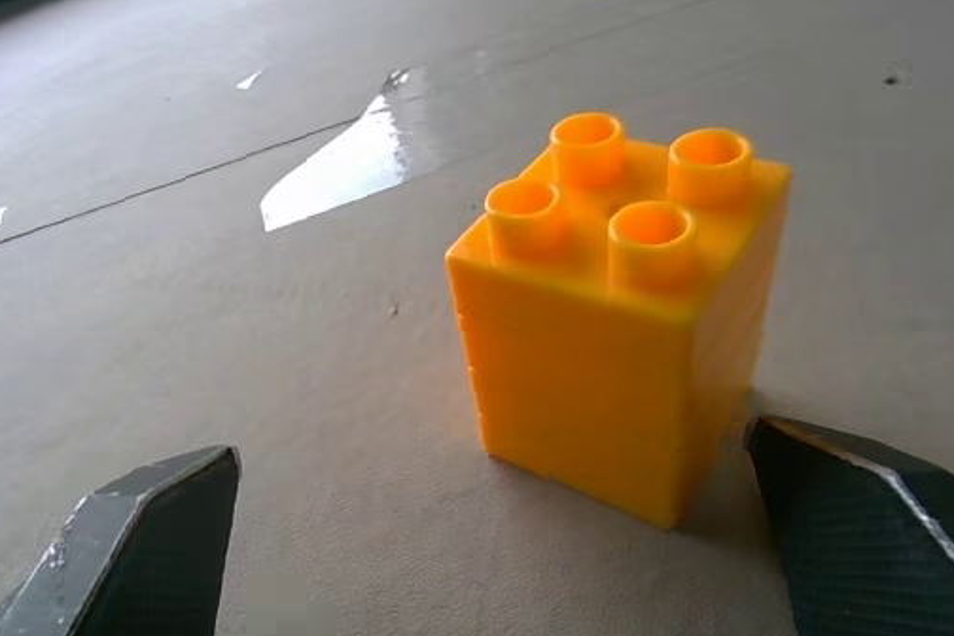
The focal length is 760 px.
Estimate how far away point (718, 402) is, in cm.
9.1
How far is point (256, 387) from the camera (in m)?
0.130
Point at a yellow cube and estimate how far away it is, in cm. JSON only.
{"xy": [610, 279], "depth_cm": 7.8}
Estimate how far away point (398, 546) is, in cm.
10.6
